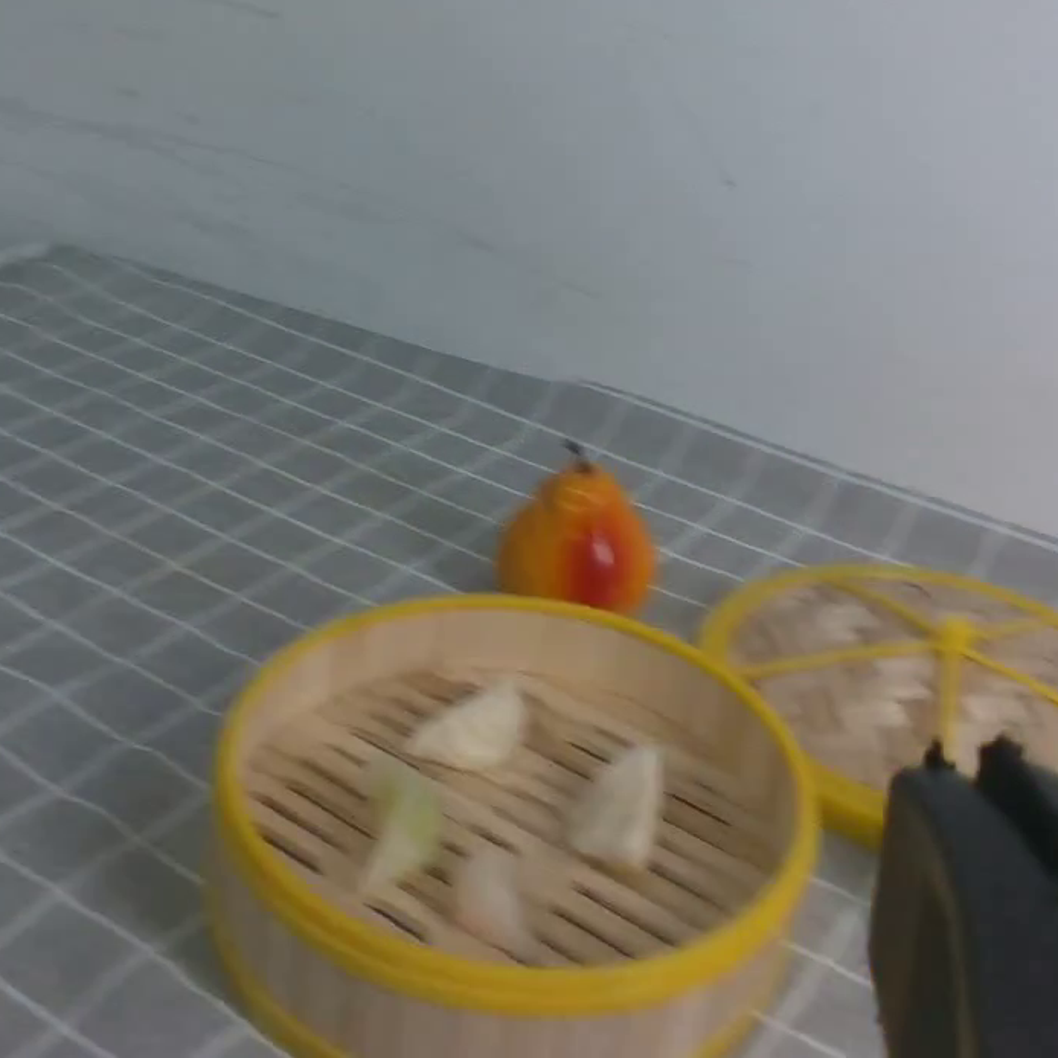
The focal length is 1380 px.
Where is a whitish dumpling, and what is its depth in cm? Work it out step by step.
Position in the image: (615, 816)
Opposite edges: (583, 796), (659, 811)
Size in the image = sqrt((659 - 583)^2 + (811 - 796)^2) = 77 px
Real size ≈ 2.9 cm
Distance from the camera = focal length * real size / size in the image = 1380 * 2.9 / 77 = 52.0 cm
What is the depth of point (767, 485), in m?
0.817
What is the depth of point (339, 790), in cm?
53.0
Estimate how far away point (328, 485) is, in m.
0.780
